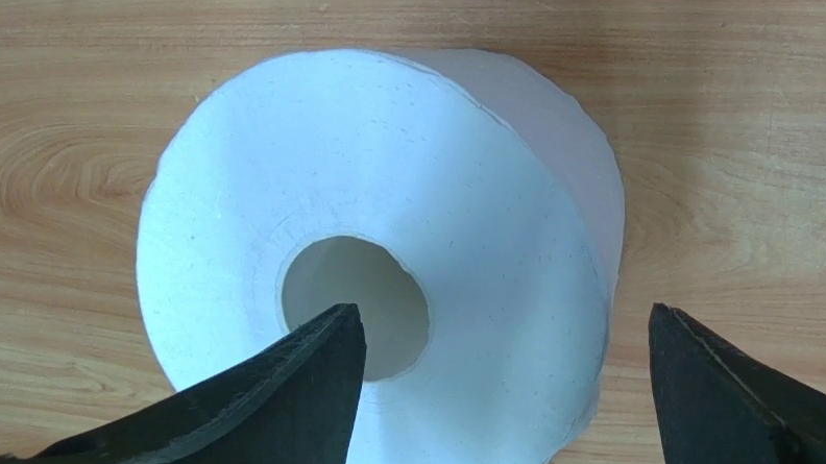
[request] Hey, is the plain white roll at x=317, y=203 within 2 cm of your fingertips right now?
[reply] No.
